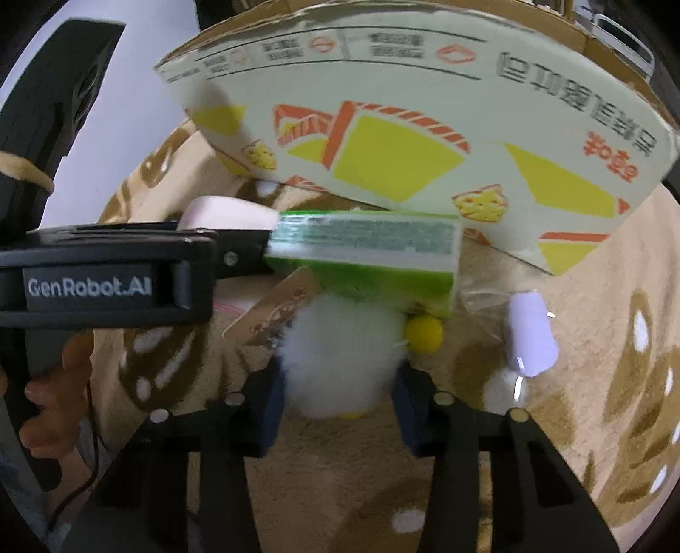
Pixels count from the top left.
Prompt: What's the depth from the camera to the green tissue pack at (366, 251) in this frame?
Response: approximately 3.1 inches

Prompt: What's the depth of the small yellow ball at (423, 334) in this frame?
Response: approximately 3.9 inches

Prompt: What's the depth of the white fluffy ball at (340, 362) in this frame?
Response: approximately 3.9 inches

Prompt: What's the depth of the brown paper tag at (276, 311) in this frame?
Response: approximately 3.8 inches

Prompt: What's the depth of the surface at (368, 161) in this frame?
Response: approximately 4.2 inches

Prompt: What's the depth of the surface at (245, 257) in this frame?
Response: approximately 3.4 inches

